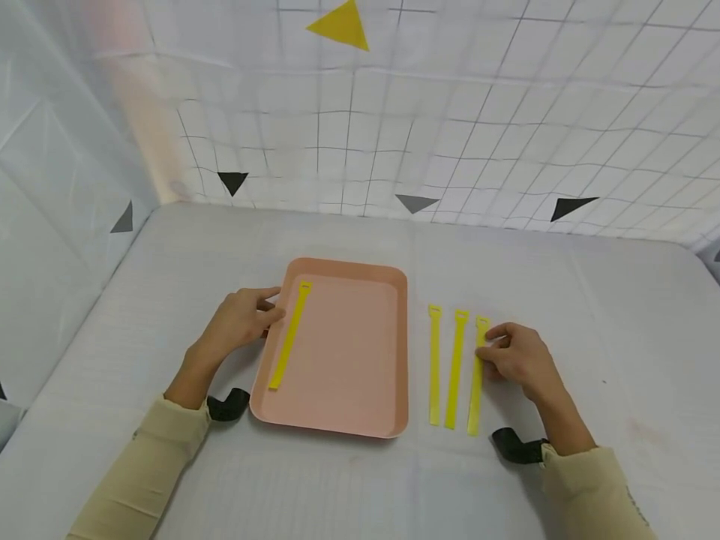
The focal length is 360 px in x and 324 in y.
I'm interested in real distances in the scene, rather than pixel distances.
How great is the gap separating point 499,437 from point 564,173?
445 millimetres

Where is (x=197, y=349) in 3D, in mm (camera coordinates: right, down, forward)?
(-180, 97, 376)

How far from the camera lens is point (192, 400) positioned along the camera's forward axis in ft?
1.163

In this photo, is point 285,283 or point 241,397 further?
point 285,283

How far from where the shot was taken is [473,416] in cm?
46.5

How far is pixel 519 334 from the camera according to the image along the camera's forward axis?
473 millimetres

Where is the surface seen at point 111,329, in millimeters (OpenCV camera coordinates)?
(-349, 93, 467)

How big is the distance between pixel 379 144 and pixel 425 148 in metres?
0.069

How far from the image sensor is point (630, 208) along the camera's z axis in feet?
2.141

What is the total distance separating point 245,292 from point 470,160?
403 mm

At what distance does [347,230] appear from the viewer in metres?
0.668

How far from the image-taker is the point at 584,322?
1.892 ft

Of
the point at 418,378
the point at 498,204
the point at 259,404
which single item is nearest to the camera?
the point at 259,404

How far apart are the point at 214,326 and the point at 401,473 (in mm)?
286

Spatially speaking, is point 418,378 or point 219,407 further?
point 418,378

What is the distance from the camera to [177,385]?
356mm

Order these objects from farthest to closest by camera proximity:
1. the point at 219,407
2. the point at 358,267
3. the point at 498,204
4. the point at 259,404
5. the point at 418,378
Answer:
the point at 498,204, the point at 358,267, the point at 418,378, the point at 259,404, the point at 219,407

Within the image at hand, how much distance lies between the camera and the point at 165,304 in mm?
497

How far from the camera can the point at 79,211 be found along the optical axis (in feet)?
1.385

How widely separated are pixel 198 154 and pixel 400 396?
1.686ft

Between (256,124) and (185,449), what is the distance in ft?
1.504

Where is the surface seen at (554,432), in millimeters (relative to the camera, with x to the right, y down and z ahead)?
(198, 184, 385)

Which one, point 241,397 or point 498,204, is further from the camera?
point 498,204
